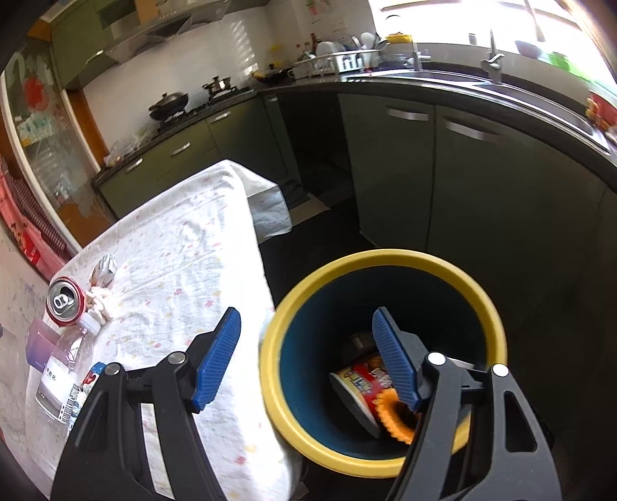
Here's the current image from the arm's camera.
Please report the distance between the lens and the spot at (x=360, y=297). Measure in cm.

28.3cm.

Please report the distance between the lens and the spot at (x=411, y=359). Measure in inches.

2.9in.

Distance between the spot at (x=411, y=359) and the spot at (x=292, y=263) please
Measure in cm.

110.9cm.

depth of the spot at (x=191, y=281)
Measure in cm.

23.8cm.

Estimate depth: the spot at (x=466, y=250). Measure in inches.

20.9in.

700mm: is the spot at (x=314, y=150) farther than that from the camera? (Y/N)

Y.

